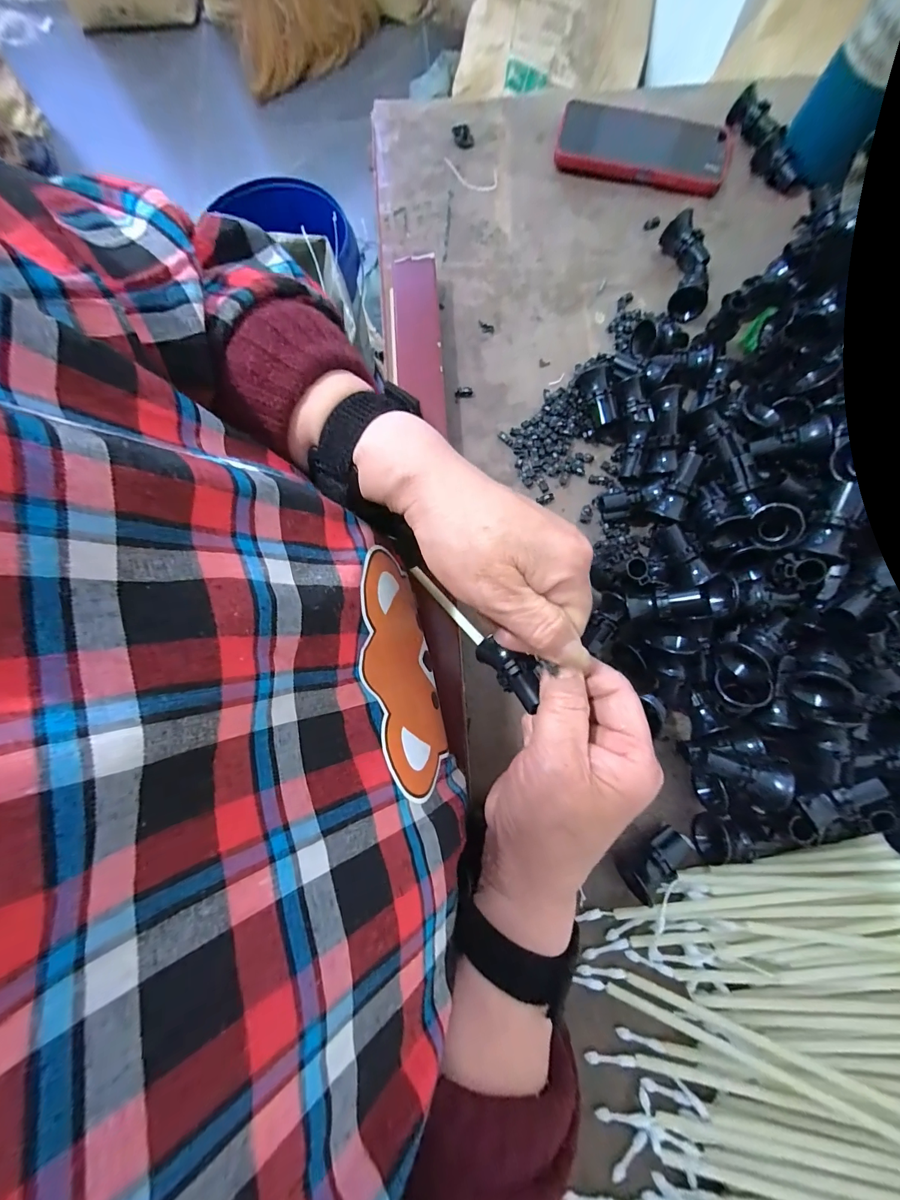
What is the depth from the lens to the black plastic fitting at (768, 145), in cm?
40.1
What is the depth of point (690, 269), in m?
0.350
